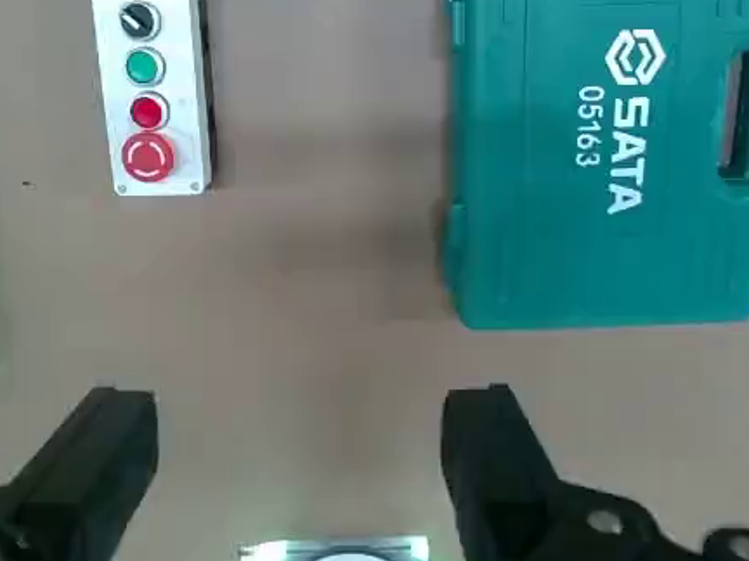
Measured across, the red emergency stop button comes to 40 millimeters.
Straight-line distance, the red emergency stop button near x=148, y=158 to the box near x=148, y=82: 57 millimeters.
